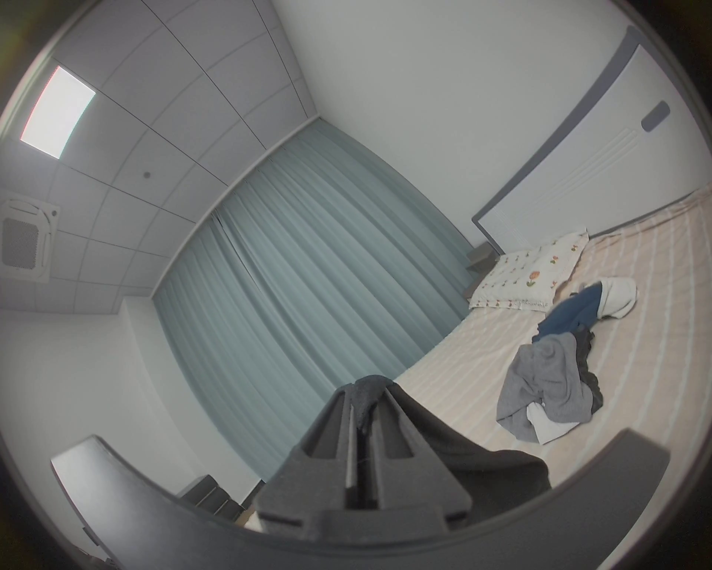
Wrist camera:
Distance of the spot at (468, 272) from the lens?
~147.8 centimeters.

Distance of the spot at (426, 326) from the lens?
~148.1 centimeters.

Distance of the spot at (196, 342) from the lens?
~178.6 centimeters.

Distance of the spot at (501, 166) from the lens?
~71.5 centimeters.

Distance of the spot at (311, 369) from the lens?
~157.5 centimeters.

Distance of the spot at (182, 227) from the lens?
~173.4 centimeters.

